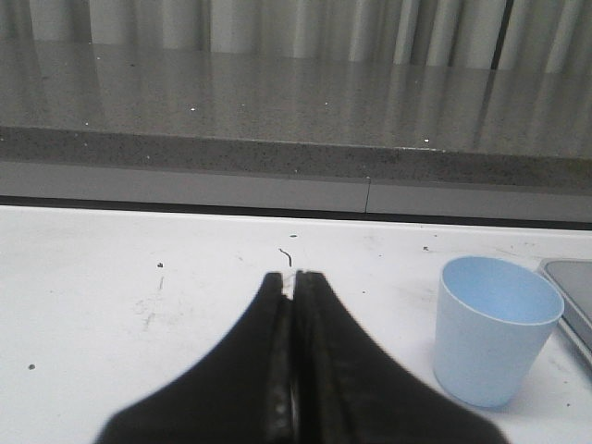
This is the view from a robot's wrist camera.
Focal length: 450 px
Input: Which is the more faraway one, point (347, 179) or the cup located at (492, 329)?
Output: Point (347, 179).
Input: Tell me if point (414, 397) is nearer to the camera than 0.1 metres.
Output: yep
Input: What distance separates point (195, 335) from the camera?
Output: About 0.360 metres.
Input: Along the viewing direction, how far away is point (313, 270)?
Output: 0.446 metres or so.
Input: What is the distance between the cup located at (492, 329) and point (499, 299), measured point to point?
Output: 0.066 metres or so.
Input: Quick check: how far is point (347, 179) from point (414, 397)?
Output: The distance is about 0.471 metres.
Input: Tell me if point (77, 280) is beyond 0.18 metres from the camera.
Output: yep
